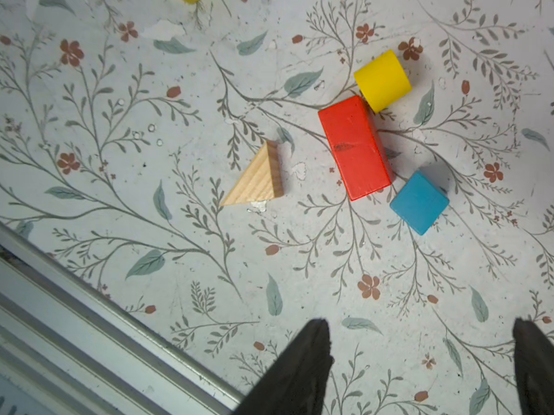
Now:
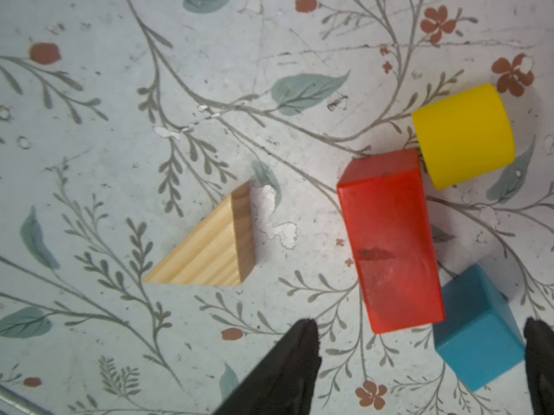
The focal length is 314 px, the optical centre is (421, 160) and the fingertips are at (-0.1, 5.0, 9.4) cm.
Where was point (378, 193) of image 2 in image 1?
[340, 114]
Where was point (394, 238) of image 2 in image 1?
[352, 136]
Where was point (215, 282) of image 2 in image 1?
[259, 198]
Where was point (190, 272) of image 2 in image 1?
[245, 194]
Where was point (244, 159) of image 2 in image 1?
[273, 128]
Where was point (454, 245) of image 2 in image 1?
[402, 158]
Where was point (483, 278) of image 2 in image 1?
[425, 177]
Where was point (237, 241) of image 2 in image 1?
[271, 171]
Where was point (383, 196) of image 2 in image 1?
[343, 115]
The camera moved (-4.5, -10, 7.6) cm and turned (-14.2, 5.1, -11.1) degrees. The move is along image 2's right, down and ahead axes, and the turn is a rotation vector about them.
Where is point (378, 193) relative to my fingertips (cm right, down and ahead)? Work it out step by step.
In image 1: (340, 114)
Lens distortion: small
With the camera's turn undone = (340, 114) rotated by (14.2, -5.1, 11.1) degrees = (321, 8)
Disparity in y = 8 - 193 = -185 px
Pixels from centre = 8 - 160 = -152 px
Depth = (focal length * move down - pixels from centre * move ahead) / disparity = (314 * (-10) - (-152) * 7.6) / (-185) = (-3140 - (-1155.2)) / (-185) = -1984.8 / (-185) = 10.7 cm
Right of the camera = (x - centre x) * depth / focal length = (378 - 421) * 10.7 / 314 = -1.5 cm
Down from the camera = (y - centre y) * depth / focal length = (193 - 160) * 10.7 / 314 = 1.1 cm
From the fingertips = (right, down, depth) - fingertips = (-1.5, 1.1, 10.7) - (-0.1, 5.0, 9.4) = (-1.4, -3.9, 1.3) cm
Between the fingers? no
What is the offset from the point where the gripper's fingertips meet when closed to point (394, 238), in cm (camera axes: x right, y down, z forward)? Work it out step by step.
In image 1: (352, 136)
Lens distortion: small
With the camera's turn undone = (352, 136) rotated by (14.2, -5.1, 11.1) degrees = (332, 36)
Disparity in y = 36 - 238 = -202 px
Pixels from centre = 36 - 160 = -124 px
Depth = (focal length * move down - pixels from centre * move ahead) / disparity = (314 * (-10) - (-124) * 7.6) / (-202) = (-3140 - (-942.4)) / (-202) = -2197.6 / (-202) = 10.9 cm
Right of the camera: about -0.9 cm
Down from the camera: about 2.5 cm
From the fingertips = (right, down, depth) - fingertips = (-0.9, 2.5, 10.9) - (-0.1, 5.0, 9.4) = (-0.8, -2.5, 1.5) cm
Between the fingers? no
